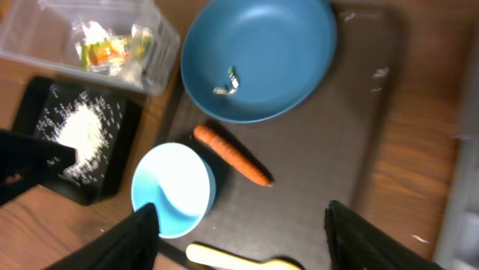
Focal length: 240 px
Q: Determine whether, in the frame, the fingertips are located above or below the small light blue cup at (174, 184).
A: below
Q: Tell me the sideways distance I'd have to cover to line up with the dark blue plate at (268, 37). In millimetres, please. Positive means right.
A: 43
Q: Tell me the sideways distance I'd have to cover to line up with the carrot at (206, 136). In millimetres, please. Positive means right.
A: -43
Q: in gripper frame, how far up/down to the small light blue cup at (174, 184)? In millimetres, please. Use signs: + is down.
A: 148
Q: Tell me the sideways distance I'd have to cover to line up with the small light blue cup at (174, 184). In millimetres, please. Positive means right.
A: -96
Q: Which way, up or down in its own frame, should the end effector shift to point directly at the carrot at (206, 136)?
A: down
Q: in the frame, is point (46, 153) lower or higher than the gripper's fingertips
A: higher
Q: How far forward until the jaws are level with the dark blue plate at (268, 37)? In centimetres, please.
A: 30.6
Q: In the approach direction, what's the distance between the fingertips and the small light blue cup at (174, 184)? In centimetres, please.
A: 22.6
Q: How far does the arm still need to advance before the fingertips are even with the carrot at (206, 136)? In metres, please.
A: 0.229
